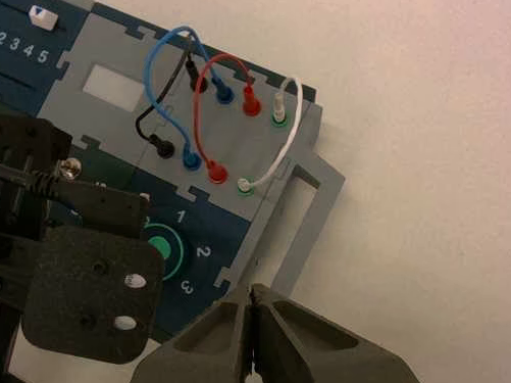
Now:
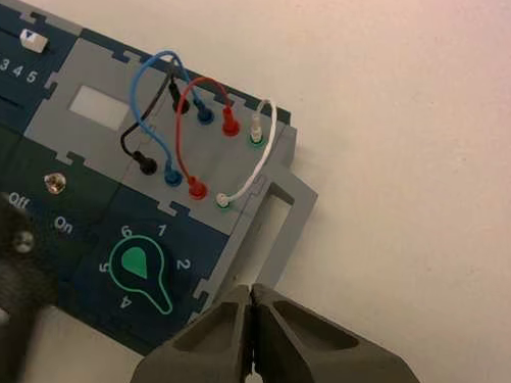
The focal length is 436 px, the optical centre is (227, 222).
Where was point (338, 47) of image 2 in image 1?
[366, 15]
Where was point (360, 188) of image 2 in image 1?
[389, 168]
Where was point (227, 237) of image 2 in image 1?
[249, 223]
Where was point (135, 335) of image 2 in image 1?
[154, 325]
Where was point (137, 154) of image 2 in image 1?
[153, 138]
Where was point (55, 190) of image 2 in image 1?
[70, 175]
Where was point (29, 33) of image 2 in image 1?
[38, 9]
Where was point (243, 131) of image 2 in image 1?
[265, 110]
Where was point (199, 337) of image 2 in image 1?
on the gripper
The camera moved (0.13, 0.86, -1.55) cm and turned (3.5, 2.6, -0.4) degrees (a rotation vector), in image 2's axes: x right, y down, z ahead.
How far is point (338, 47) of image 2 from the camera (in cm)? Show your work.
Same point in image 1: (366, 15)
Lens distortion: small
Corrected for the turn = (366, 15) rotated by (-3.5, -2.6, 0.4) degrees = (342, 50)
Parallax in x = 342 - 338 = 4 px, too small to triangulate
Depth ~ 42.9 cm
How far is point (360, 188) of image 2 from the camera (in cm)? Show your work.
Same point in image 1: (389, 168)
Lens distortion: small
Corrected for the turn = (389, 168) rotated by (-3.5, -2.6, 0.4) degrees = (366, 197)
Parallax in y = 197 - 188 = 9 px, too small to triangulate
Depth ~ 40.2 cm
